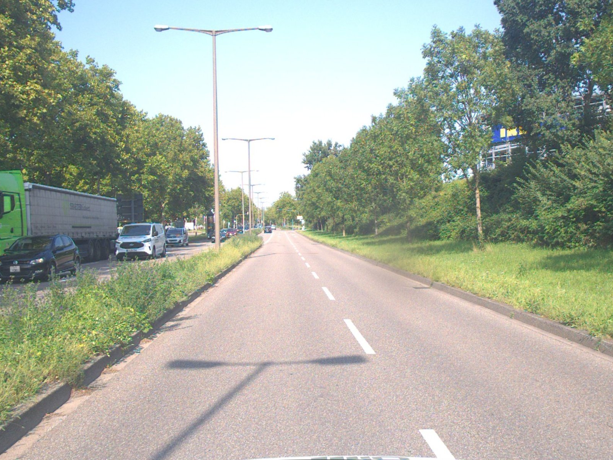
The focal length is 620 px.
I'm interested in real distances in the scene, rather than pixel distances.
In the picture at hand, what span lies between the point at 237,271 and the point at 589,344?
16.1m

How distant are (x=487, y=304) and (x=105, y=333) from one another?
795 cm

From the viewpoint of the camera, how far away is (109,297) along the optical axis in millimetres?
9899

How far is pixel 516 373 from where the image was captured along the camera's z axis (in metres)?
6.70

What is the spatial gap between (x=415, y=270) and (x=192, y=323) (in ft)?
36.2

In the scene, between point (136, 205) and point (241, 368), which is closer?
point (241, 368)

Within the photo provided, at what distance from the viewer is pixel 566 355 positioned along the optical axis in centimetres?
772

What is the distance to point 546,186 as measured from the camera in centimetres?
2692

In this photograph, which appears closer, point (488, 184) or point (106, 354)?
point (106, 354)

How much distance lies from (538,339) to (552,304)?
1.21 m

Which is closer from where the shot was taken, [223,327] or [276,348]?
[276,348]

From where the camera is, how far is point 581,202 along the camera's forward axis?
68.3 feet

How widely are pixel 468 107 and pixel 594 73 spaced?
1195 cm

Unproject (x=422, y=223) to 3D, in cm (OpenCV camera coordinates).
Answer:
(955, -52, 5062)

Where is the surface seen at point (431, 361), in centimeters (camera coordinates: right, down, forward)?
(150, 150, 736)

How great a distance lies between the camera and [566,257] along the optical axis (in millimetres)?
19123

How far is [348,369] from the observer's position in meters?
7.02

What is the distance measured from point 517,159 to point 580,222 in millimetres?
20444

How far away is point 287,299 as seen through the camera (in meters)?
13.7

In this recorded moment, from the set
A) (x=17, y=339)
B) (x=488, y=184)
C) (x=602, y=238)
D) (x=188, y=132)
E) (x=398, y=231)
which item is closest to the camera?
(x=17, y=339)

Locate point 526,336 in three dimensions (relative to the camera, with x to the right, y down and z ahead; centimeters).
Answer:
(326, 150, 906)

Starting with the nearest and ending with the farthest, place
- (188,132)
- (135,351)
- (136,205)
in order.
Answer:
(135,351) → (136,205) → (188,132)

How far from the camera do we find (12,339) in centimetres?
714
